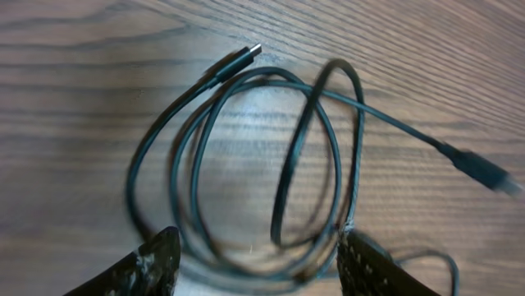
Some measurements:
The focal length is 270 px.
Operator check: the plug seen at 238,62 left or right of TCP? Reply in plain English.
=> Left, that's it.
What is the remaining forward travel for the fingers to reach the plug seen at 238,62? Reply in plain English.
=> 9.1cm more.
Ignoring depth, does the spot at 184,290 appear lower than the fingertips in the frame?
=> Yes.
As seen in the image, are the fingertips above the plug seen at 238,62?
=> No.
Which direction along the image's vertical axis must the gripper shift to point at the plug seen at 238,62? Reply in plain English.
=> Shift up.
